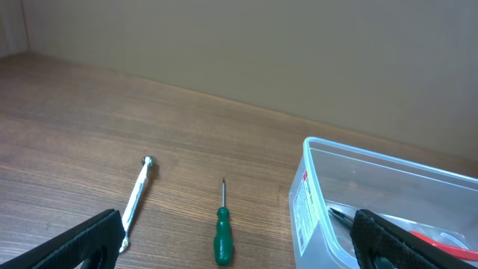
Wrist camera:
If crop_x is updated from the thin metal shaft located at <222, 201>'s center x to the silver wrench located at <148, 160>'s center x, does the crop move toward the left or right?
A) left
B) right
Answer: A
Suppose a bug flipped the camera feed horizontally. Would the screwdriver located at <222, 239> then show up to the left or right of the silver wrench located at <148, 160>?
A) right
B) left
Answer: B
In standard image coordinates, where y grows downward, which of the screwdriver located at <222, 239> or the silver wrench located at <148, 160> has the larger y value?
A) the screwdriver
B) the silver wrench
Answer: A
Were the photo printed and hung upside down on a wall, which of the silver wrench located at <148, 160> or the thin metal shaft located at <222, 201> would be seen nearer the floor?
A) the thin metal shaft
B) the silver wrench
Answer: B
